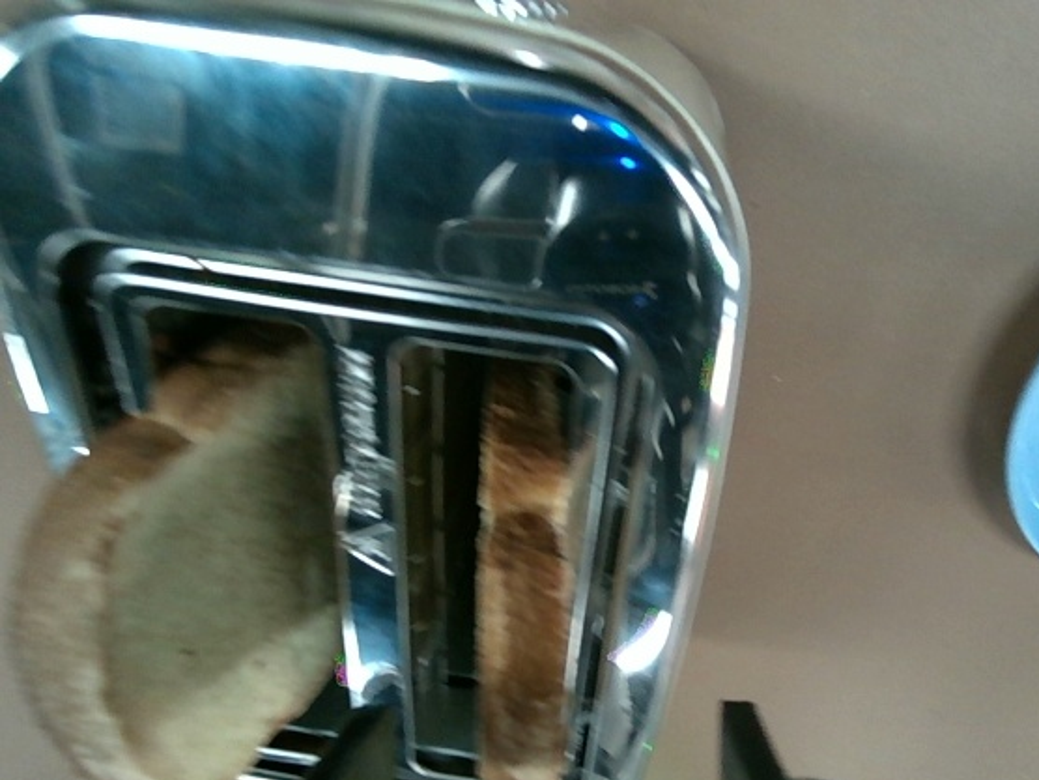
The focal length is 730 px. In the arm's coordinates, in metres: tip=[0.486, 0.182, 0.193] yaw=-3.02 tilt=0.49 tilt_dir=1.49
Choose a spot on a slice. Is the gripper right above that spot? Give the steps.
Slice: at (176, 631)
Going straight down, the gripper lands at: (558, 731)
Offset right in the picture ≈ -0.077 m
Offset up in the picture ≈ 0.032 m
Picture right, in the arm's axes = (cos(yaw), sin(yaw)) = (cos(-3.02), sin(-3.02)) = (-0.993, -0.121)
Picture up, in the arm's axes = (-sin(yaw), cos(yaw)) = (0.121, -0.993)
Move = offset right * picture right + offset up * picture up = -0.077 * (-0.993, -0.121) + 0.032 * (0.121, -0.993) = (0.080, -0.022) m
Target = tip + move = (0.486, 0.182) + (0.080, -0.022) = (0.566, 0.160) m
Length of the move = sqrt(0.080^2 + (-0.022)^2) = 0.083 m
Lined up (within 0.02 m)? 0.083 >= 0.02, so no
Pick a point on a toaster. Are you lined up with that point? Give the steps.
Toaster: at (445, 187)
Going straight down, the gripper lands at: (558, 731)
Offset right in the picture ≈ -0.017 m
Offset up in the picture ≈ 0.114 m
Picture right, in the arm's axes = (cos(yaw), sin(yaw)) = (cos(-3.02), sin(-3.02)) = (-0.993, -0.121)
Picture up, in the arm's axes = (-sin(yaw), cos(yaw)) = (0.121, -0.993)
Move = offset right * picture right + offset up * picture up = -0.017 * (-0.993, -0.121) + 0.114 * (0.121, -0.993) = (0.031, -0.111) m
Target = tip + move = (0.486, 0.182) + (0.031, -0.111) = (0.517, 0.071) m
Length of the move = sqrt(0.031^2 + (-0.111)^2) = 0.115 m
Lined up (within 0.02 m)? 0.115 >= 0.02, so no
